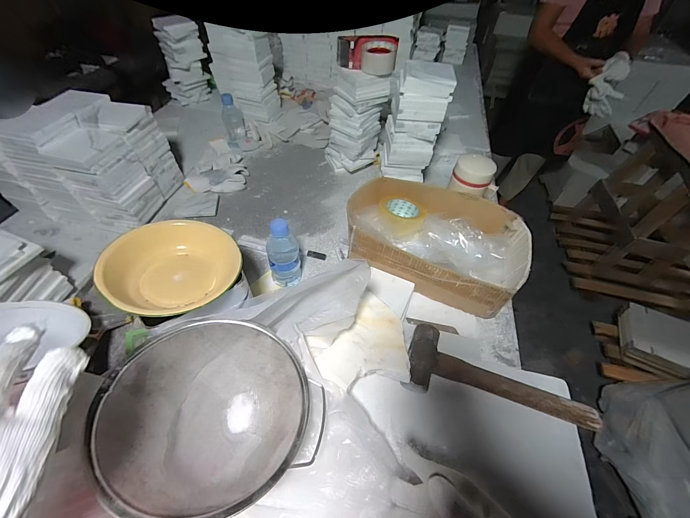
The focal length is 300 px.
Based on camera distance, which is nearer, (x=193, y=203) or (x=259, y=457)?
(x=259, y=457)

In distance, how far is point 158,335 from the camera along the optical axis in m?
0.418

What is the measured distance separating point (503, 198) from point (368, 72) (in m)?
1.564

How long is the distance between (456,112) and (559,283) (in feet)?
4.067

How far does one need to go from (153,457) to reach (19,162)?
65.7cm

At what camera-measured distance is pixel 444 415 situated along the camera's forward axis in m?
0.461

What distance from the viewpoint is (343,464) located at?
0.395m

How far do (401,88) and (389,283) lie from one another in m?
0.396

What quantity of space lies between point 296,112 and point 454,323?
876mm

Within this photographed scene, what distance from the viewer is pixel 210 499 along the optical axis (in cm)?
34.2

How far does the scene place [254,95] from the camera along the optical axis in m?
0.941

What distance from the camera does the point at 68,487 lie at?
11.81 inches

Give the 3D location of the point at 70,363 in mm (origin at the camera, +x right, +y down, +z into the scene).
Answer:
(-236, 89, 260)

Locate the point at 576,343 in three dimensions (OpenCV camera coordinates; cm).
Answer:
(106.3, 38.8, 139.1)

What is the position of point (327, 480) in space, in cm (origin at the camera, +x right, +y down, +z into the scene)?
(-2.3, 28.1, 38.5)

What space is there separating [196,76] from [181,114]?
0.469 feet

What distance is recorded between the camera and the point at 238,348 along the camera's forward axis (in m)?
0.472

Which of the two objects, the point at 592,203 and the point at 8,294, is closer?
the point at 8,294

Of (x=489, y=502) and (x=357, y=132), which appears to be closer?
(x=489, y=502)

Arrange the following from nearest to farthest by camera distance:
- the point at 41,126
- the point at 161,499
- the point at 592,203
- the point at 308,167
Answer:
the point at 161,499 < the point at 41,126 < the point at 308,167 < the point at 592,203

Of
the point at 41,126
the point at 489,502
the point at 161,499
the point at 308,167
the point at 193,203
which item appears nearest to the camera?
the point at 489,502

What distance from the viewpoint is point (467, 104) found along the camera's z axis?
3.818 ft

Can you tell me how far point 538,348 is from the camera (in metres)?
1.514
